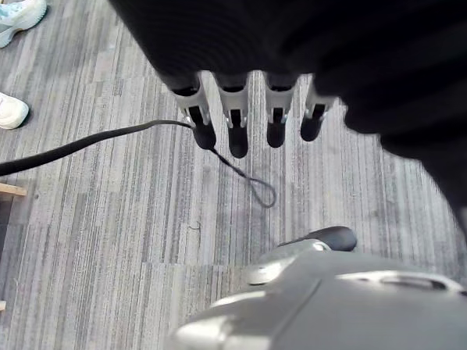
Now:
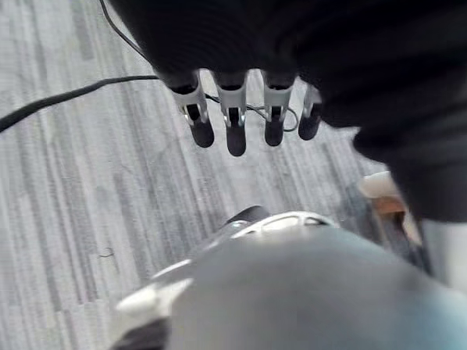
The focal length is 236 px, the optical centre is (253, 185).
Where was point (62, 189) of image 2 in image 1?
[177, 161]
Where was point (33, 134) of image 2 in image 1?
[169, 110]
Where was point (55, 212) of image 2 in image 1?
[166, 178]
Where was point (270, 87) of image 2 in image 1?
on the gripper
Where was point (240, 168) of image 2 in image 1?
[339, 185]
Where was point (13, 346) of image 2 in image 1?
[102, 278]
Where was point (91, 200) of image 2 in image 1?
[196, 176]
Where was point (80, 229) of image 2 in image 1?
[180, 198]
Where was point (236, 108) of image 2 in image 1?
on the gripper
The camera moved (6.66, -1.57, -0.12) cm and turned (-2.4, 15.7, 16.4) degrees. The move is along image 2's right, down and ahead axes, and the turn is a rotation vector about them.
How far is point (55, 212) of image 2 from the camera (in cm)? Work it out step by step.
Match in image 1: (166, 178)
Lens distortion: small
Corrected for the turn = (166, 178) rotated by (2.4, -15.7, -16.4) degrees = (83, 205)
Disparity in x = 83 - 55 = 28 px
Pixels from centre = 83 - 253 = -170 px
Depth = (focal length * move right - pixels from centre * move ahead) / disparity = (236 * 6.66 - (-170) * (-0.12)) / 28 = (1571.76 - 20.4) / 28 = 1551.36 / 28 = 55.4 cm
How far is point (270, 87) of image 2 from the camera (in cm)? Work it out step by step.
Match in image 1: it moves with the camera, so can't triangulate
Depth ~ 13.0 cm
